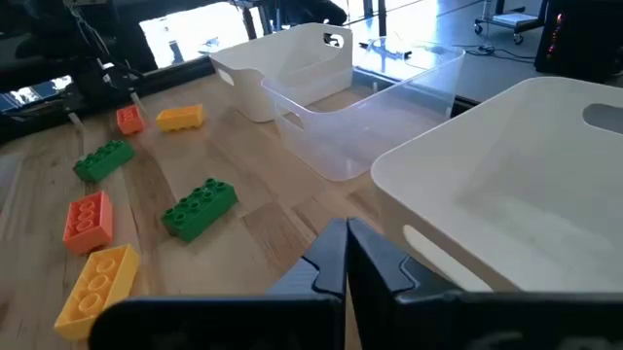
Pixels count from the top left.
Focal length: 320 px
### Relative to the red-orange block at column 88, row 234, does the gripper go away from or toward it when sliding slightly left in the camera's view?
toward

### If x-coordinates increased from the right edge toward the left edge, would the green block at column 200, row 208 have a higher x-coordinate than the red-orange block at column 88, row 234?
no

